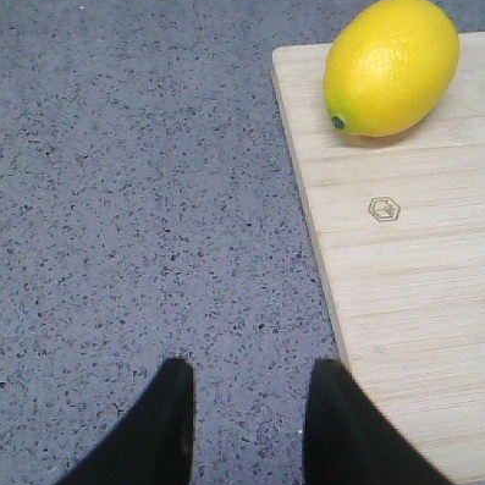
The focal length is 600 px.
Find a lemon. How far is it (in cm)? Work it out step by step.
Pixel: (392, 62)
Opposite edges: (334, 123), (444, 12)
Span in the image = √((444 − 334)² + (123 − 12)²) = 156 px
Actual span ≈ 8.3 cm
Depth = focal length × actual span ÷ span in the image = 600 × 8.3 ÷ 156 = 31.9 cm
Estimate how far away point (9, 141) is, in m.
0.372
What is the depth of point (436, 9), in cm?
32.9
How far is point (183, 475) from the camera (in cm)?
9.9
